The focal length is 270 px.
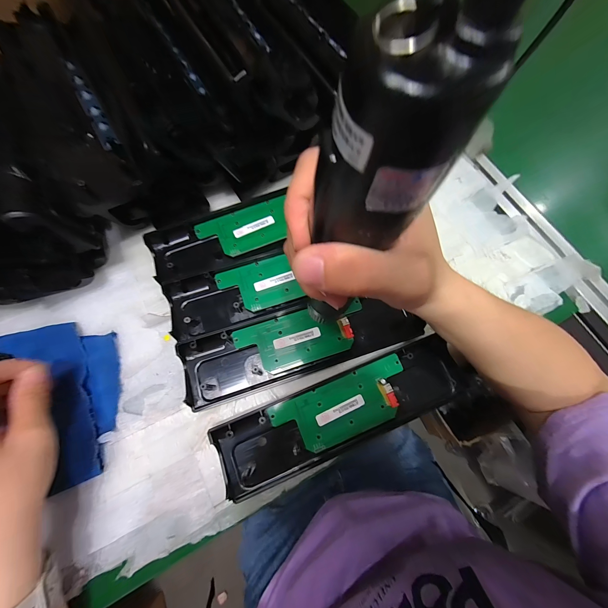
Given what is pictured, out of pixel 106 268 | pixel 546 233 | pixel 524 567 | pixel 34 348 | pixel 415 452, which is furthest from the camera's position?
pixel 415 452

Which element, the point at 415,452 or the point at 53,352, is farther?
the point at 415,452

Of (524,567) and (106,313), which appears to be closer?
(524,567)

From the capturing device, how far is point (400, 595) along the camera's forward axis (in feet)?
0.710

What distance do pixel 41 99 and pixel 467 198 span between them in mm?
484

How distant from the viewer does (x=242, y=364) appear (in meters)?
0.279

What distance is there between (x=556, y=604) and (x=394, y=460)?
0.235 metres

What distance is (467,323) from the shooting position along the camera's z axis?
0.180 metres

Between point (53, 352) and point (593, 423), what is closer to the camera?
point (593, 423)

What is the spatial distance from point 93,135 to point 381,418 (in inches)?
15.87

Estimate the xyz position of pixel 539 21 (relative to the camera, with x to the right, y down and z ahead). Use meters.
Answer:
(0.631, -0.757, 0.729)

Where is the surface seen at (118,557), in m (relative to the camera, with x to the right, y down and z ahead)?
(-0.161, 0.219, 0.235)

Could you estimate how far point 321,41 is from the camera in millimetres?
315

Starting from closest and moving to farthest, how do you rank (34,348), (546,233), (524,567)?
(524,567) < (34,348) < (546,233)

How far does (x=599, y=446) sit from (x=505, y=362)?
0.084 metres

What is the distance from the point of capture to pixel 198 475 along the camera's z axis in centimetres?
25.0

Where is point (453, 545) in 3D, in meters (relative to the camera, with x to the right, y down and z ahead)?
(0.132, 0.214, 0.241)

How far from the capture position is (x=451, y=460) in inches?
38.59

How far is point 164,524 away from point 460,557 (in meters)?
0.254

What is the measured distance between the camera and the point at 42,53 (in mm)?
290

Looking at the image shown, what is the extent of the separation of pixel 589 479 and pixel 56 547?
0.419 meters

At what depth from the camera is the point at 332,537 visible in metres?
0.321

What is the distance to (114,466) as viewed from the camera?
0.249 metres
